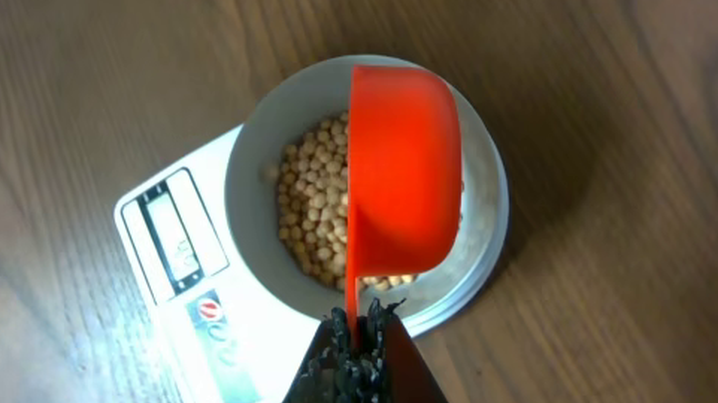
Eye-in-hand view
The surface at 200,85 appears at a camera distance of 0.321 metres.
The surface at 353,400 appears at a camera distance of 0.070 metres.
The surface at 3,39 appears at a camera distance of 0.351 metres.
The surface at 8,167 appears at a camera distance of 0.334 metres.
